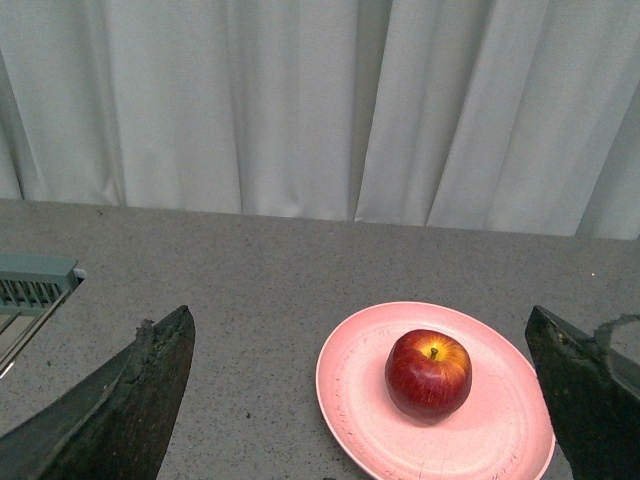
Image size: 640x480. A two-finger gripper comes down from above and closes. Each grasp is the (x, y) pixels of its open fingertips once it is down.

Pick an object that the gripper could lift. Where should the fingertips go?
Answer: [[381, 360], [475, 395]]

